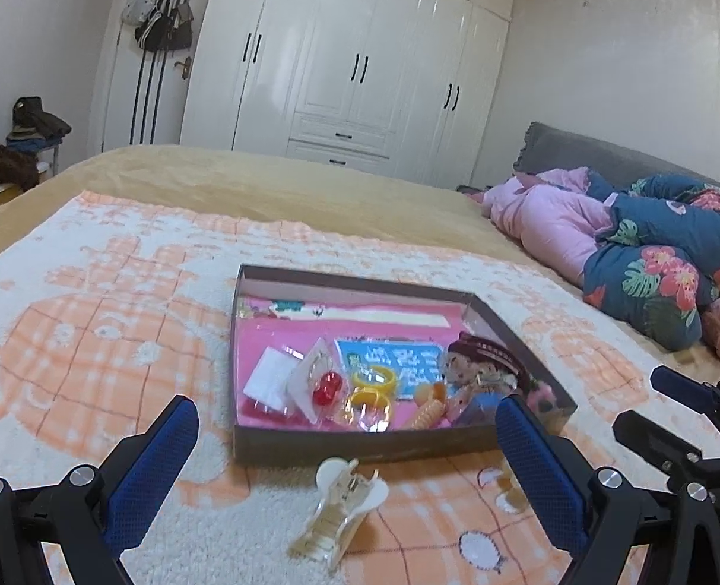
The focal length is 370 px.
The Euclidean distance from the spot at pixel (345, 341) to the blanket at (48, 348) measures 280 mm.
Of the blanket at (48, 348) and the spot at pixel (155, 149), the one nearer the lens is the blanket at (48, 348).
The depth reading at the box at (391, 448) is 227 mm.
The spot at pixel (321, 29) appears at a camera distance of 2120 mm.
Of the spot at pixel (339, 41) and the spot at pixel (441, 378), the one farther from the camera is the spot at pixel (339, 41).
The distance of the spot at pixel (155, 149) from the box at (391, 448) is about 1457 mm.
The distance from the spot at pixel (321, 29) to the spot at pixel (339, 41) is 164 mm.
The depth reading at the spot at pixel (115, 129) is 2423 mm.
